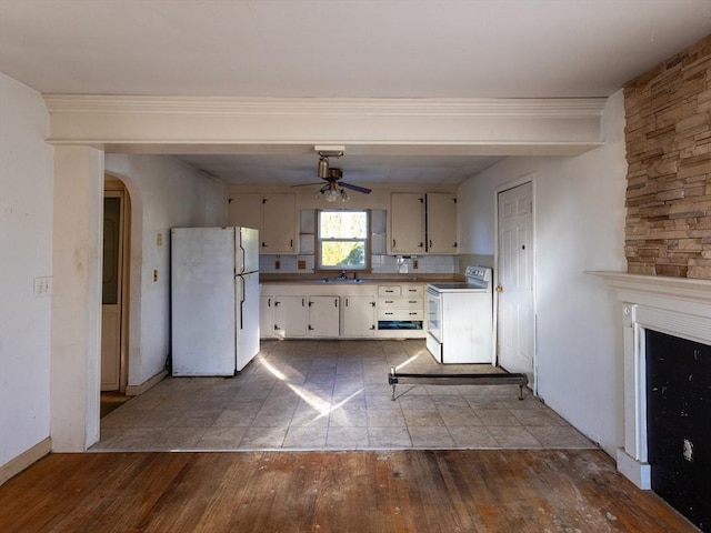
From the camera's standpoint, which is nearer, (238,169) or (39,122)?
(39,122)

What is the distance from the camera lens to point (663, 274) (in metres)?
2.00

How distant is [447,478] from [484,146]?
206 centimetres

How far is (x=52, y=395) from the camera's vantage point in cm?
250

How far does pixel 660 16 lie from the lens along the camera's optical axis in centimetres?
161

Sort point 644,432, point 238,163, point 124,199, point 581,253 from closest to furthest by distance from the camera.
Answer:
point 644,432, point 581,253, point 124,199, point 238,163

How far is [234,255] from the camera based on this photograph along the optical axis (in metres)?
4.03

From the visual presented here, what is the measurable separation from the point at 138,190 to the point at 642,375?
400 cm

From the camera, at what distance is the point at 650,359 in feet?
6.91

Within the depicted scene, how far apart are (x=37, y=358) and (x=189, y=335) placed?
1.63 m

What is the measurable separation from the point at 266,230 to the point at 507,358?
3.69m

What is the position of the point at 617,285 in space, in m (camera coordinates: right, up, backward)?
(1.53, -0.11, -2.25)

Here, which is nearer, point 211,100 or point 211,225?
point 211,100

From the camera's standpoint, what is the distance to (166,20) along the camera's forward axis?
1.64 m

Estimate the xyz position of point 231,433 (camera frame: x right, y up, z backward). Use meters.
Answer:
(-0.88, -1.19, -2.75)

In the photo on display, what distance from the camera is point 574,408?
2.82 m

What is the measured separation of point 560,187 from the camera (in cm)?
296

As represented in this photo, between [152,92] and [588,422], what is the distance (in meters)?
3.58

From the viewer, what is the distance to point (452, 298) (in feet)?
14.3

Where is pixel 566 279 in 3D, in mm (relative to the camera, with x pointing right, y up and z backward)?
(1579, -96, -2891)

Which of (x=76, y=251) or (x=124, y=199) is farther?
(x=124, y=199)

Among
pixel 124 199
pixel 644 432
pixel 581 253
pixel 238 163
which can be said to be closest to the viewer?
pixel 644 432

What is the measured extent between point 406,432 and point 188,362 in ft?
8.03
